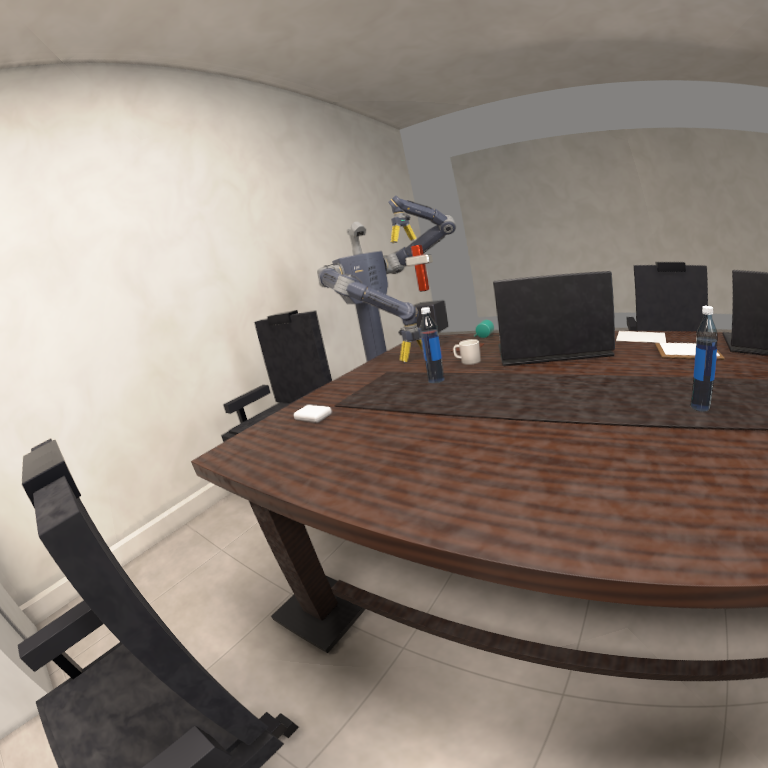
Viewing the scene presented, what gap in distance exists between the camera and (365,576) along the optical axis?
1470 millimetres

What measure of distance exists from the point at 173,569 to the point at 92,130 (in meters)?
2.75

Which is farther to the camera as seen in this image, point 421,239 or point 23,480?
point 421,239

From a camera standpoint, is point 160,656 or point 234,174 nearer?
point 160,656

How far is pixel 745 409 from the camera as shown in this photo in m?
0.66

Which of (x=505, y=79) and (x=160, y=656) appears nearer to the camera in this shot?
(x=160, y=656)

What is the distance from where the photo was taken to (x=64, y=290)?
143.5 centimetres

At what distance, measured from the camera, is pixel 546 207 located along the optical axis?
5464mm

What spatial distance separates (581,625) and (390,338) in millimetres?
3597

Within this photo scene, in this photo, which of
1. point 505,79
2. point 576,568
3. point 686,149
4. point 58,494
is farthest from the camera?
point 686,149

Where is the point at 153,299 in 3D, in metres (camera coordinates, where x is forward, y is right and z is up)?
(1.940, -1.475, 0.541)

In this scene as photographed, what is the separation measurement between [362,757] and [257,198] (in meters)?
3.38

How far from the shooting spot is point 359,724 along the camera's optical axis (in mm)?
789

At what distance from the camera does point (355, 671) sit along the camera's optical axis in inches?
39.39

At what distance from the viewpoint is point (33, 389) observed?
131.1 cm

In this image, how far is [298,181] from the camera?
2.89 meters

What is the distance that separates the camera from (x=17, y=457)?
3.963 ft

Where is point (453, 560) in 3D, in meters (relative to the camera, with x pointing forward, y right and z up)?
(0.576, 0.123, -0.311)

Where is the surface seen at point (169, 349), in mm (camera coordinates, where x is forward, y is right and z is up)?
(2062, -1401, 225)

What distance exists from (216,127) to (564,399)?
9.815ft

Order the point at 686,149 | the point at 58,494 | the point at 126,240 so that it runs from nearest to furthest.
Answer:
the point at 58,494, the point at 126,240, the point at 686,149

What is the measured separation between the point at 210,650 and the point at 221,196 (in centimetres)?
283.2

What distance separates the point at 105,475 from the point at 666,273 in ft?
12.05
